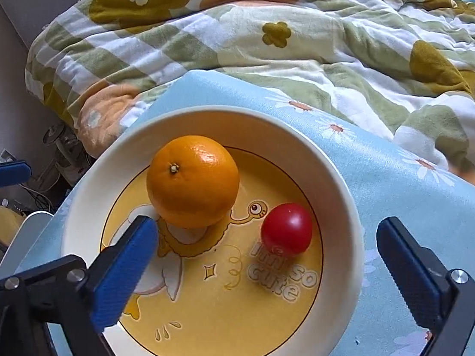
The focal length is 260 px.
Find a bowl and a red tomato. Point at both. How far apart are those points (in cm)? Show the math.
Bowl: pixel (225, 324), depth ≈ 13.5 cm
Red tomato: pixel (286, 227), depth ≈ 14.4 cm
Gap across the image ≈ 7.4 cm
Depth gap = 14.4 − 13.5 = 0.9 cm
Distance = √(gap across the image² + depth gap²) = √(7.4² + 0.9²) = 7.5 cm
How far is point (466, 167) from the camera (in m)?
0.348
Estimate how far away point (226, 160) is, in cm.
15.6
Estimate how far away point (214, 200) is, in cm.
14.4
